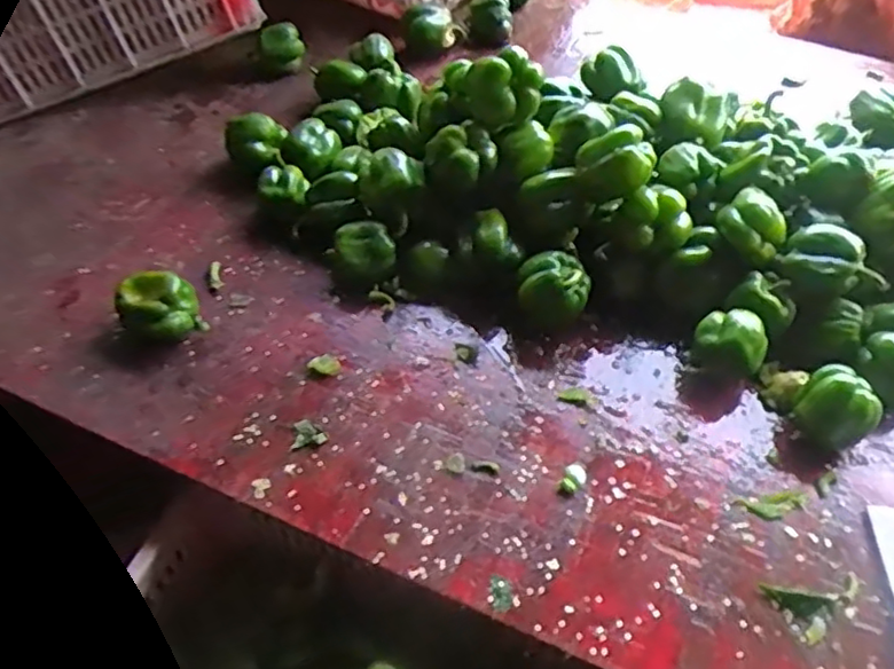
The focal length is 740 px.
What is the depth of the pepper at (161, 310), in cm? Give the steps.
Opposite edges: (114, 305), (200, 305)
Real size ~ 10.0 cm
Size in the image = 200 - 114 = 86 px
Depth = focal length * real size / size in the image = 740 * 10.0 / 86 = 86.0 cm
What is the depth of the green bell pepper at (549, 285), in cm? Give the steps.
Opposite edges: (552, 250), (552, 329)
Real size ~ 9.1 cm
Size in the image = 329 - 250 = 79 px
Depth = focal length * real size / size in the image = 740 * 9.1 / 79 = 85.2 cm
